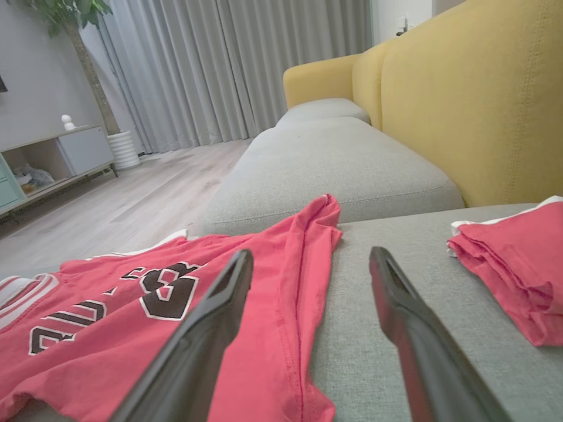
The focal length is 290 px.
### Okay, the spot at (163, 365) versus the spot at (248, 89): which one's closer to the camera?
The spot at (163, 365)

### Okay, the spot at (520, 187) versus the spot at (127, 81): which one's closer to the camera?
The spot at (520, 187)

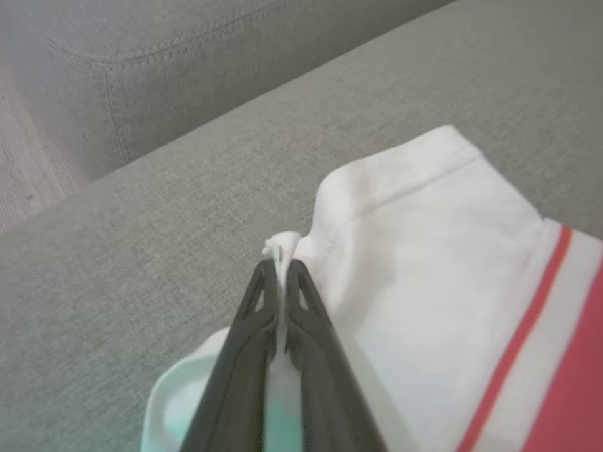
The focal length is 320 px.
### Okay, the spot at (598, 212) versus the spot at (155, 15): which one's closer to the camera?
The spot at (598, 212)

### Okay, the spot at (154, 249) versus the spot at (20, 144): which one's closer to the camera?
The spot at (154, 249)

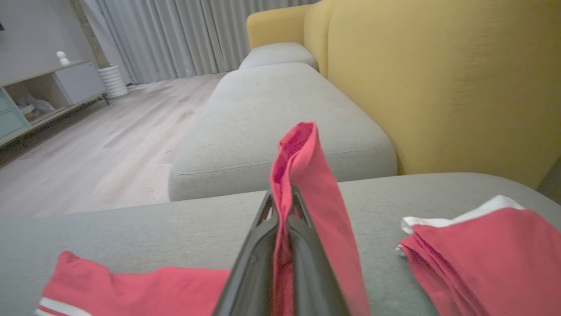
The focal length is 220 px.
### Okay, the spot at (380, 184) versus the spot at (65, 203): which one's closer to the camera?
The spot at (380, 184)

### Okay, the spot at (83, 143) versus the spot at (208, 70): which one's closer to the camera?
The spot at (83, 143)

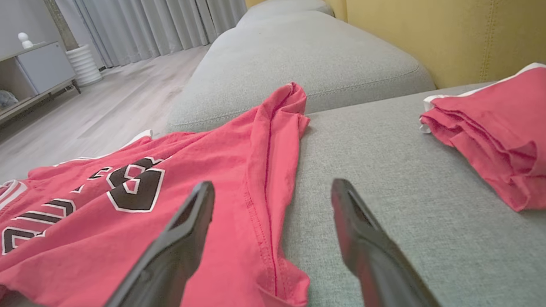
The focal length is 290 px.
### Okay, the spot at (474, 141) versus the spot at (91, 206): which one's closer to the camera?
The spot at (474, 141)

